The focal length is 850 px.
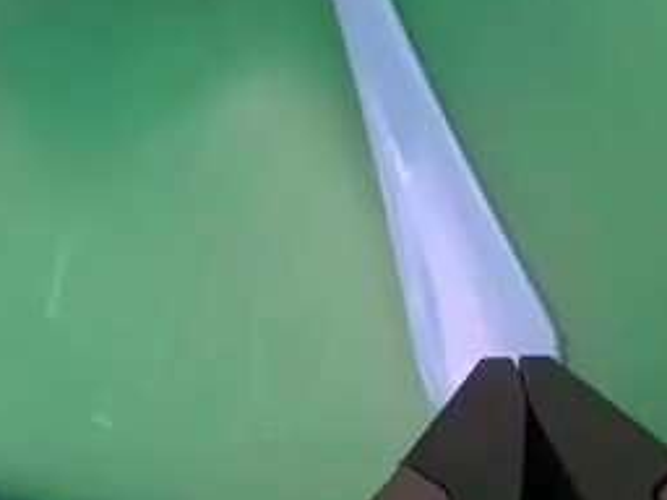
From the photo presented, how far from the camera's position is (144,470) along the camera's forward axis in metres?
0.15

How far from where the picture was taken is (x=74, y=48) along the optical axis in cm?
17.9

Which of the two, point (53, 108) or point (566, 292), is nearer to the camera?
point (566, 292)

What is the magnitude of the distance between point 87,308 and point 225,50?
0.178 feet

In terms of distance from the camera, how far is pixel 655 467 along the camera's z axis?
0.07 m

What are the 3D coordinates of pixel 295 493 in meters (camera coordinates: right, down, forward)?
(-0.006, 0.039, 0.137)

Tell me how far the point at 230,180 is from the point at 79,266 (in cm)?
3.3

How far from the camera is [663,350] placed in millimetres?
121

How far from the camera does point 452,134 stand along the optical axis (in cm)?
14.2

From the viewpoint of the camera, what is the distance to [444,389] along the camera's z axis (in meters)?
0.13

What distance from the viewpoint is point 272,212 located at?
0.15 meters

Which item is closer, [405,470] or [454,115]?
[405,470]

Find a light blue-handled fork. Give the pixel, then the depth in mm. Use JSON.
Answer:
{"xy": [423, 167], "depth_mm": 140}

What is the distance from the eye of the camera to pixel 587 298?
12.7 centimetres

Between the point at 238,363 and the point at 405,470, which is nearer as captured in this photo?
the point at 405,470

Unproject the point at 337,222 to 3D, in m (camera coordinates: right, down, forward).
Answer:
(0.001, -0.005, 0.147)
